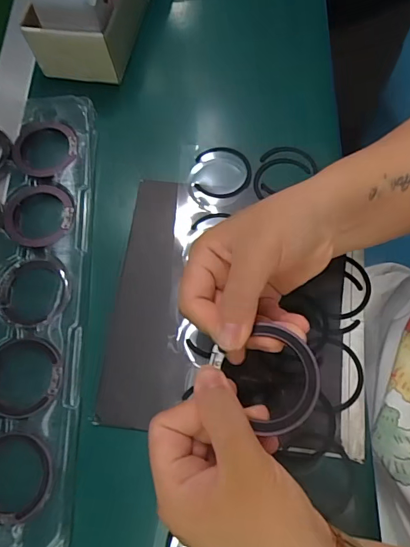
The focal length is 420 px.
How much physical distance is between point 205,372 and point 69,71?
34.2 cm

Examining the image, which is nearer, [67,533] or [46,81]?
[67,533]

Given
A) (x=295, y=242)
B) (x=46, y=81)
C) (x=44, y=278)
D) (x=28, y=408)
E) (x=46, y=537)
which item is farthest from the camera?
(x=46, y=81)

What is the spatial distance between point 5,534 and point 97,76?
15.23 inches

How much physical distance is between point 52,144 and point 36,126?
2.0cm

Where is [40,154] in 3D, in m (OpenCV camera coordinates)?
(-0.154, -0.111, 0.391)

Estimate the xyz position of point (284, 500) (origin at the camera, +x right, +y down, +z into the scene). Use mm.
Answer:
(35, 100, 185)

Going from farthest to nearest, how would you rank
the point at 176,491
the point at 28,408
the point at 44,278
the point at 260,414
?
the point at 44,278
the point at 28,408
the point at 260,414
the point at 176,491

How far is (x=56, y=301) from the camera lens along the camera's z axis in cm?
33.2

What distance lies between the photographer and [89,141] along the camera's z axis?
0.38m

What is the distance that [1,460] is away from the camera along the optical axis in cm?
28.8

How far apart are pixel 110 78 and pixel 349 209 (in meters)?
0.28

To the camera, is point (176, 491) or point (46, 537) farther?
point (46, 537)

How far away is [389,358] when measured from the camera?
0.37 meters

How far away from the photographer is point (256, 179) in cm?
36.5

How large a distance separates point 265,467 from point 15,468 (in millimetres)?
190

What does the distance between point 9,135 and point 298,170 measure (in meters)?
0.27

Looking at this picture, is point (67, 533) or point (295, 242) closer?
point (295, 242)

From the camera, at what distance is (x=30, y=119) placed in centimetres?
38.2

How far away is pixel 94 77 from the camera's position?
0.41 m

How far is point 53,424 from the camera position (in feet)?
0.97

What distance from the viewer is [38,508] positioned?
27.5 centimetres

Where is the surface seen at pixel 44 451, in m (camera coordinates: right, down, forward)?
(-0.111, 0.123, 0.289)
